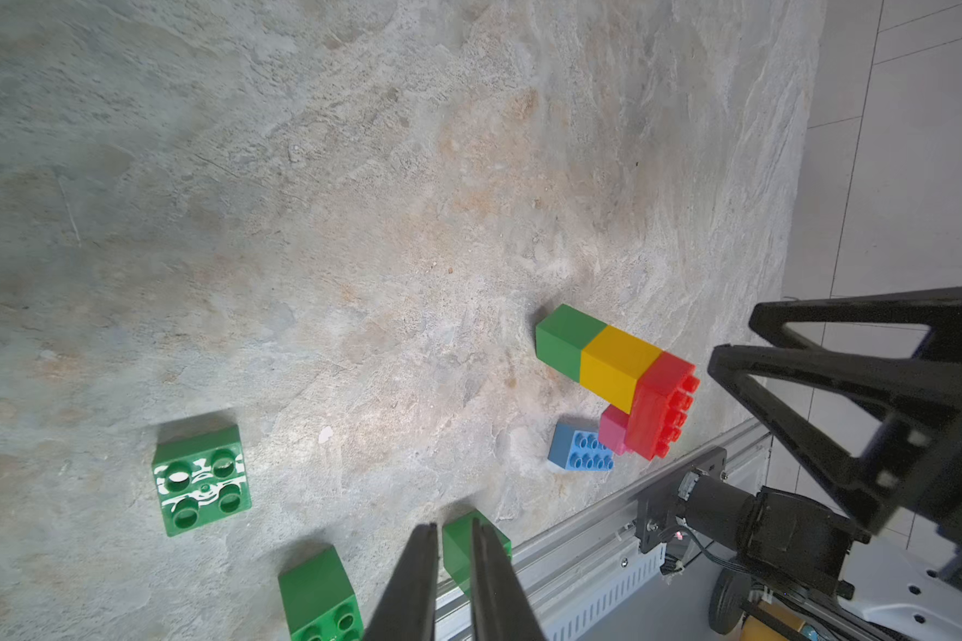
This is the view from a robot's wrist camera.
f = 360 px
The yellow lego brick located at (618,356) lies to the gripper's right.
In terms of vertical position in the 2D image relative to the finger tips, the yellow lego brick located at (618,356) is further up.
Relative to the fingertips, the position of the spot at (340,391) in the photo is higher.
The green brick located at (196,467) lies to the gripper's left.
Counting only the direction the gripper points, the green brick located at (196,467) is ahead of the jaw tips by 5.1cm.
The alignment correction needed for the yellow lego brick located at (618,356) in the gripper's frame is 10.6cm to the right and 3.3cm down.
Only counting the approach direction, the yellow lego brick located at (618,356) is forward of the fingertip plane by 14.3cm.
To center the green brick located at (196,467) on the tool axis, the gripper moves 10.9cm to the left and 3.0cm down.
